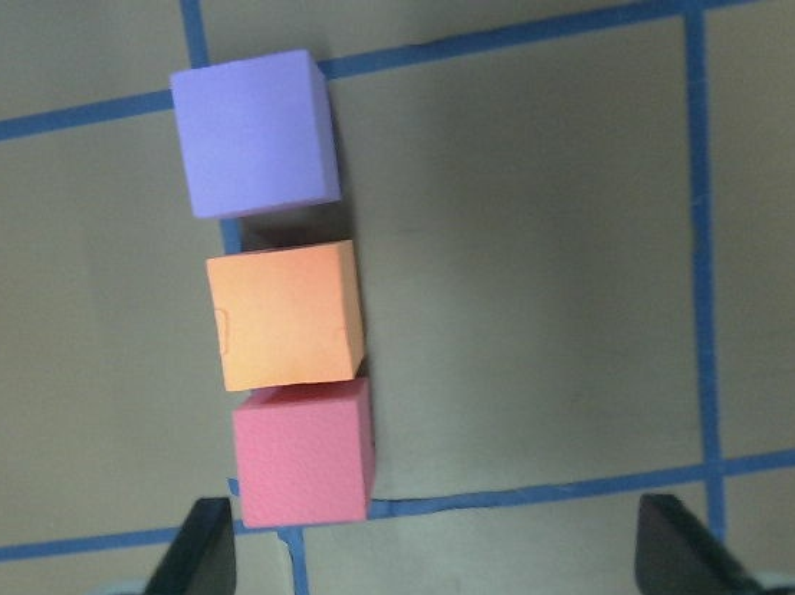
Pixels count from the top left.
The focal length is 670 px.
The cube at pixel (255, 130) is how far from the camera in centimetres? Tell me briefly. About 28.8 centimetres from the camera.
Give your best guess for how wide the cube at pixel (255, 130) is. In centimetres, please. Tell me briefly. roughly 6.9 centimetres
